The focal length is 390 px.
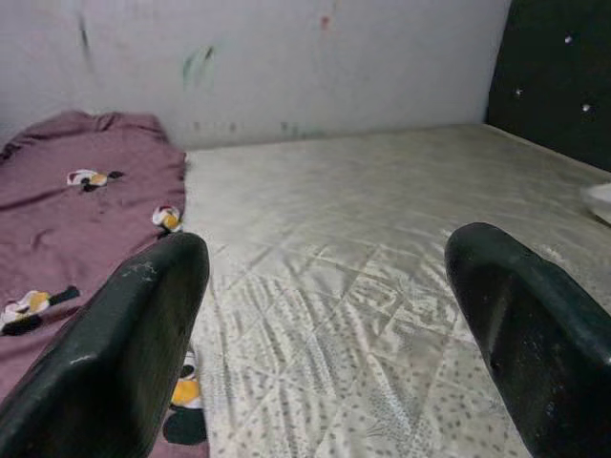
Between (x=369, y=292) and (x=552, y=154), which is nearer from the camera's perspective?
(x=369, y=292)

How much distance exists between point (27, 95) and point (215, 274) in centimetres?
86.9

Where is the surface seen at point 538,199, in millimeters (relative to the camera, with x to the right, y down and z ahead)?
(600, -75, 1000)

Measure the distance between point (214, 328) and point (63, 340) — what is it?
1.885 ft

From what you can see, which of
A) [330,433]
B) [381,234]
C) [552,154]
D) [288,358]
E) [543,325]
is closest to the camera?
[543,325]

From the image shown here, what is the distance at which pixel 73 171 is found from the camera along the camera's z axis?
0.995 m

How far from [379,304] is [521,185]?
2.240 ft

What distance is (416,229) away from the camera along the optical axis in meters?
0.866

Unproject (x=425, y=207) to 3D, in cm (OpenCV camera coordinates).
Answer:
(29.1, -5.3, 95.7)

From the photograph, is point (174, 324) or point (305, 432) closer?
point (174, 324)

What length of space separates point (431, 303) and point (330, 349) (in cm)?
20.1

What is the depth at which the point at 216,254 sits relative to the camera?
78.1cm

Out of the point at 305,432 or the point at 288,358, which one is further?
the point at 288,358

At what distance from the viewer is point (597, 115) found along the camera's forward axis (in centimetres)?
115.5

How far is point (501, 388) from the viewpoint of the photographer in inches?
3.15

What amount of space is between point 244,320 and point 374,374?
0.218 meters

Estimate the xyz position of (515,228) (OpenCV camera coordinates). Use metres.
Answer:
(0.470, -0.001, 0.875)

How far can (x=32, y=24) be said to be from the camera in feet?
3.405

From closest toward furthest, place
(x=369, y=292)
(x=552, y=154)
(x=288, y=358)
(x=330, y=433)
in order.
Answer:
(x=330, y=433)
(x=288, y=358)
(x=369, y=292)
(x=552, y=154)

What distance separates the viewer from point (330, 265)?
74.8 centimetres

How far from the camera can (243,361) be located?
553 millimetres

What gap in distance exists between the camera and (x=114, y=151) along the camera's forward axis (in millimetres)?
1078

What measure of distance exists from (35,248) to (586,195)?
119.8cm
